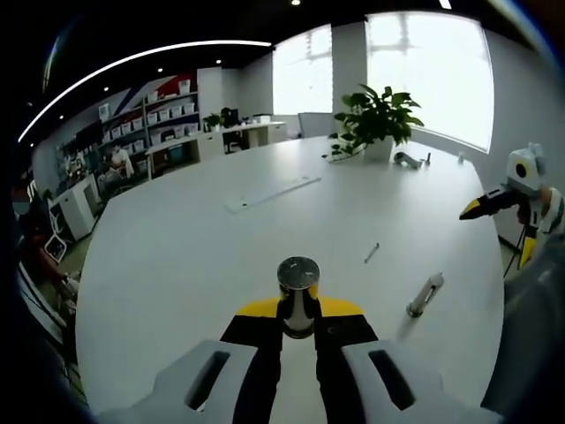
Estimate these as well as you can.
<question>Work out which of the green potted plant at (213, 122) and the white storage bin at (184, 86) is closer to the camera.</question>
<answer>green potted plant</answer>
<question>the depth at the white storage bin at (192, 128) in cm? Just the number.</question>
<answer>384.9</answer>
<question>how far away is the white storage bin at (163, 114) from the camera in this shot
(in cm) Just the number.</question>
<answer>316.9</answer>
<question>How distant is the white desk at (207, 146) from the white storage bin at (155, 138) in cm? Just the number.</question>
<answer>250.8</answer>
